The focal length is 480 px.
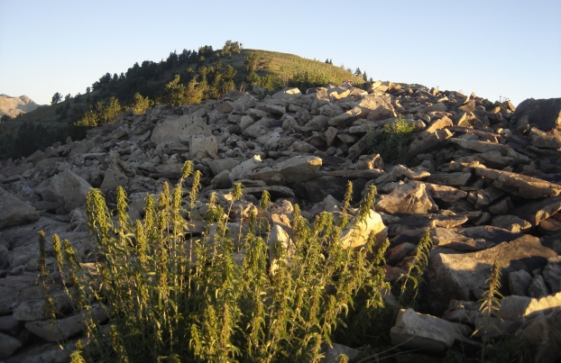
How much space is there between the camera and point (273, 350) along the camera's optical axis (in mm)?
3916

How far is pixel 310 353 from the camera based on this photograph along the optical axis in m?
3.78

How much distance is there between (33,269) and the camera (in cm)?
628

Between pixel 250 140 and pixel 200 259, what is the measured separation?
28.0ft

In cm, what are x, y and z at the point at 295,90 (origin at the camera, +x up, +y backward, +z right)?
(301, -1603, 49)

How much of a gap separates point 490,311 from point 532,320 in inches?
17.4

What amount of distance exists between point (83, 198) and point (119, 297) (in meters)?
5.62

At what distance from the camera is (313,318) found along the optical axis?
3881 millimetres

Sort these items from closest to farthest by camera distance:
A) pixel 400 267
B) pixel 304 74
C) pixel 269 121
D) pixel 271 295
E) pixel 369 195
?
pixel 271 295, pixel 369 195, pixel 400 267, pixel 269 121, pixel 304 74

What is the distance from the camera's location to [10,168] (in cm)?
1652

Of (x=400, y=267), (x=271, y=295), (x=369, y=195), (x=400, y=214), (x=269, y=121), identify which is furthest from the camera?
(x=269, y=121)

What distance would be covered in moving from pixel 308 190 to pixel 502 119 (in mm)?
6590

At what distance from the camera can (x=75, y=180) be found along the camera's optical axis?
9227 millimetres

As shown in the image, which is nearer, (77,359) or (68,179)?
(77,359)

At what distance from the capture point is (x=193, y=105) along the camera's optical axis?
61.4 ft

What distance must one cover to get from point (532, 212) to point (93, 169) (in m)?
9.13

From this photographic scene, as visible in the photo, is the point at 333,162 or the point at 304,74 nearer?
the point at 333,162

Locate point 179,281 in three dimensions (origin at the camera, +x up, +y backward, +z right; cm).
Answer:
(-93, -448, -94)

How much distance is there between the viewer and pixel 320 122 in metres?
12.2

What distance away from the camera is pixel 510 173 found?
8023mm

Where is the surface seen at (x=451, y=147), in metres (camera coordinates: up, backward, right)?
(0.71, -9.98, 3.52)

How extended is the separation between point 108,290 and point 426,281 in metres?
3.52

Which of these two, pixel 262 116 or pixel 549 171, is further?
pixel 262 116
